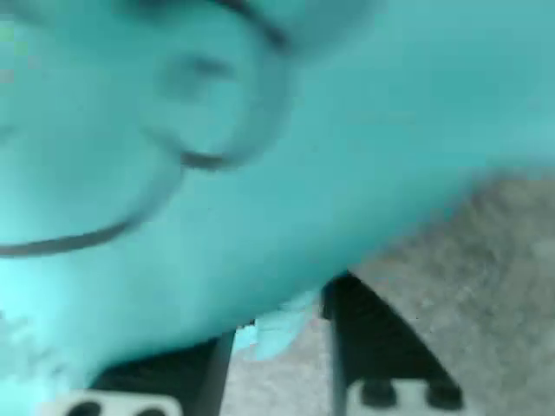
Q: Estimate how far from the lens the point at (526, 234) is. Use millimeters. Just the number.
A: 127
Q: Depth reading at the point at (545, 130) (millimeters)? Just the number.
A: 112
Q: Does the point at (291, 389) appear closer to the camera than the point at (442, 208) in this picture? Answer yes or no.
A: no
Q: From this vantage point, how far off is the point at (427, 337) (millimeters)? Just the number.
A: 145
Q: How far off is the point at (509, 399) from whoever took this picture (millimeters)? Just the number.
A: 164
